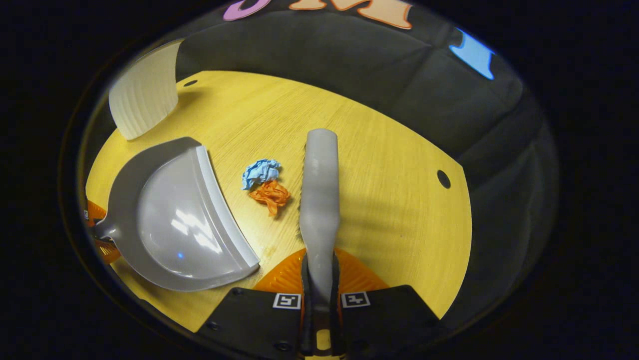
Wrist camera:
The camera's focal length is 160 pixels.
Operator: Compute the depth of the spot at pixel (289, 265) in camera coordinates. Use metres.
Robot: 0.105 m
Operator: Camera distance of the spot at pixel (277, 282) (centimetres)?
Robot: 8.5 cm
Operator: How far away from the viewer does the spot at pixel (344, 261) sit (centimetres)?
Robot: 10.8 cm
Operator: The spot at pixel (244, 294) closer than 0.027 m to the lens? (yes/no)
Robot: no
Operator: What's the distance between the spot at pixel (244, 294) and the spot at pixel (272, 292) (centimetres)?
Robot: 1.5 cm
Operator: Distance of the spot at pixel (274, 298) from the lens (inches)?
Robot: 2.5 in
